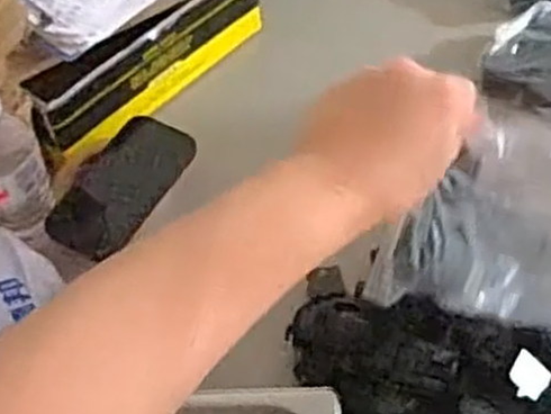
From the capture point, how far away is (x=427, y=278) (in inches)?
19.65

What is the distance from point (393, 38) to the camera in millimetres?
1052

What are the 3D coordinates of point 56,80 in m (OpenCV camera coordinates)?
(-0.211, -0.122, 0.840)

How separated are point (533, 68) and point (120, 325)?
2.210 ft

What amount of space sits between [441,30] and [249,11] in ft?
0.751

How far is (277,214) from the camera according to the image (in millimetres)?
402

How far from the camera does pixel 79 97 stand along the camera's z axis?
2.829 feet

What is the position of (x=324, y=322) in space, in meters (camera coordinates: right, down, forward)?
(0.040, 0.095, 0.715)

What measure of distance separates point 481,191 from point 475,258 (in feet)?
0.148

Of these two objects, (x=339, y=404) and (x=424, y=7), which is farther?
(x=424, y=7)

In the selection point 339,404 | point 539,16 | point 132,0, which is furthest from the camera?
point 539,16

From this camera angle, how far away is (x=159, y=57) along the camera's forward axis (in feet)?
3.019

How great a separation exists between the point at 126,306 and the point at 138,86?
22.71 inches

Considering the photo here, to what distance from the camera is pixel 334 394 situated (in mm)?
683

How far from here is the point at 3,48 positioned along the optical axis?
744 millimetres

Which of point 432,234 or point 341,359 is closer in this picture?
point 432,234

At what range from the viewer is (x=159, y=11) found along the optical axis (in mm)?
892

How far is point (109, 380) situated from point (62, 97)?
539 millimetres

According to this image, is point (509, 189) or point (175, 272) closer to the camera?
point (175, 272)

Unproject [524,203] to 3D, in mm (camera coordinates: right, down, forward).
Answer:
(144, -2, 505)

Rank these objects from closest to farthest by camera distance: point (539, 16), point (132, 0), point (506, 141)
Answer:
1. point (506, 141)
2. point (132, 0)
3. point (539, 16)

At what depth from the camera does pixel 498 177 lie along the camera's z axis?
49.6cm

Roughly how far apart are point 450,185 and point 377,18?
619 mm
